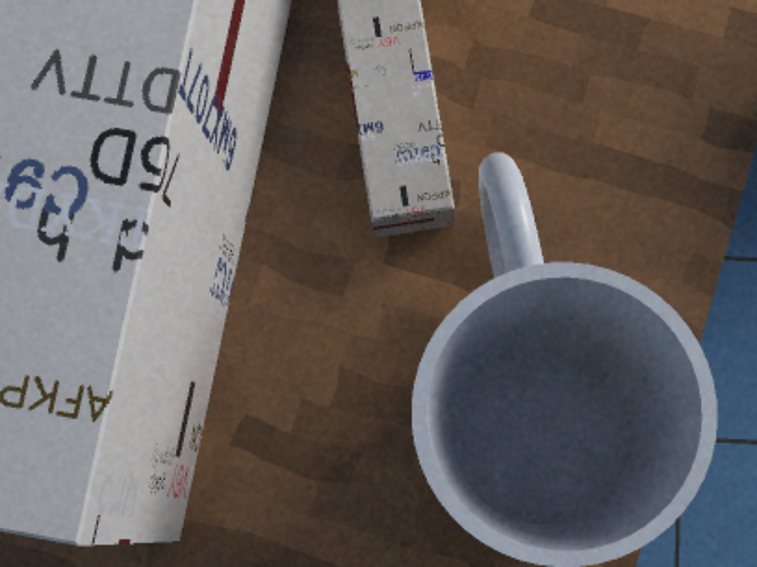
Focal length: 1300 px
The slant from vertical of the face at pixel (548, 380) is 90°.
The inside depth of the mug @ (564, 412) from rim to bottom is 3.0 inches.
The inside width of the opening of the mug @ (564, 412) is 2.7 inches.
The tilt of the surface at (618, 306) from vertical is 3°.
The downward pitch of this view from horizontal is 79°.
